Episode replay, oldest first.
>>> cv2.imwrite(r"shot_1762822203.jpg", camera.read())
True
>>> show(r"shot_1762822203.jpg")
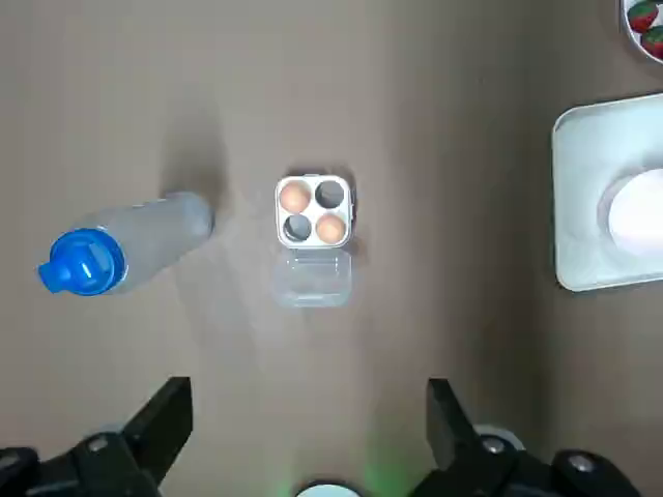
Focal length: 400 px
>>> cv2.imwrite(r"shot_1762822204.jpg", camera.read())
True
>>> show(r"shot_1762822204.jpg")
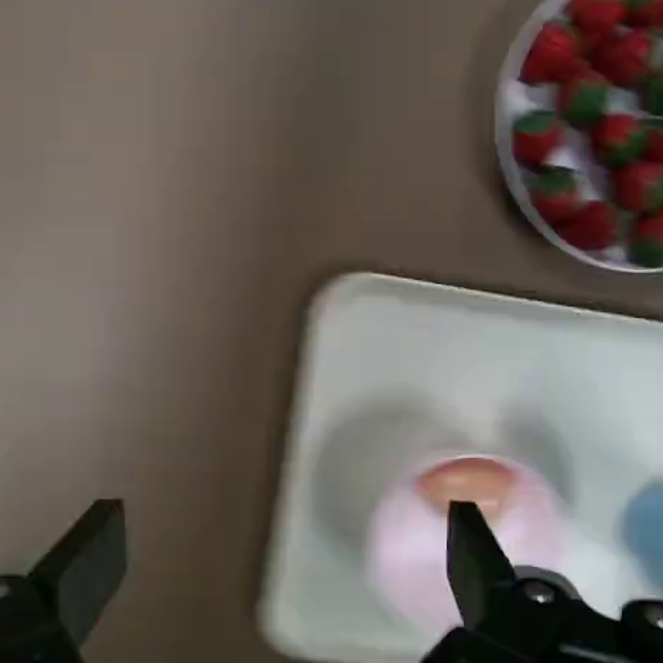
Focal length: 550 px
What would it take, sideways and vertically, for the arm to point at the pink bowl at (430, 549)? 78 millimeters to the right, 118 millimeters down.
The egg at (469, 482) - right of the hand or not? Yes.
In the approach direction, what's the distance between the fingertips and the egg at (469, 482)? 191 millimeters.
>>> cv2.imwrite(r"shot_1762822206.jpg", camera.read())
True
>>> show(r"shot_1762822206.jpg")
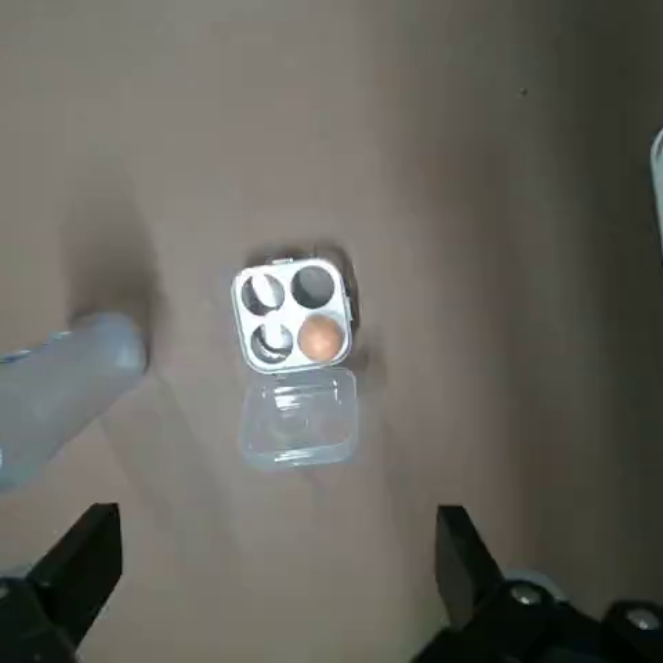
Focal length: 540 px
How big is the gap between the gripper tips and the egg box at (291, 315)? 354 millimeters.
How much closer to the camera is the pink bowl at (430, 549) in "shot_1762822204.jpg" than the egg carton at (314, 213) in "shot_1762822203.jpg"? 208 millimeters.
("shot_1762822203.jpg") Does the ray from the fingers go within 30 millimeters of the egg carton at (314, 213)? No.
